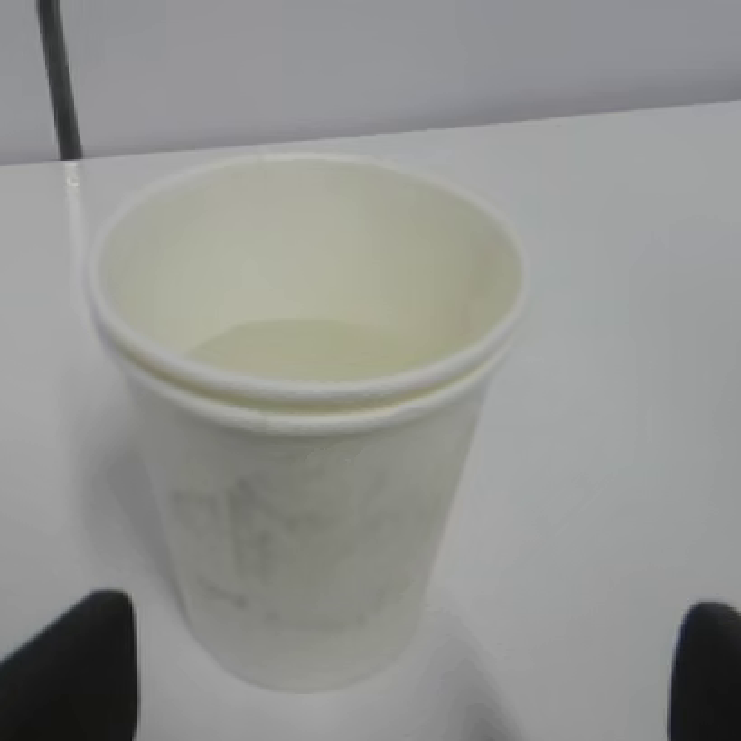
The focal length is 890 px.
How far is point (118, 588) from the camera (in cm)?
18.8
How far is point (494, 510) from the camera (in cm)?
21.5
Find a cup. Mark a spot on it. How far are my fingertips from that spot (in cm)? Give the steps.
Where the fingertips would meet: pixel (414, 638), depth ≈ 12.0 cm
Cup: pixel (308, 317), depth ≈ 18.6 cm
Ahead = object depth − fingertip depth = 18.6 − 12.0 = 6.6 cm
Right of the fingertips ≈ -2.1 cm
Down from the fingertips ≈ -5.0 cm
Distance = √(ahead² + right² + down²) = √(6.6² + (-2.1)² + (-5.0)²) = 8.5 cm
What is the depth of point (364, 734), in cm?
16.6
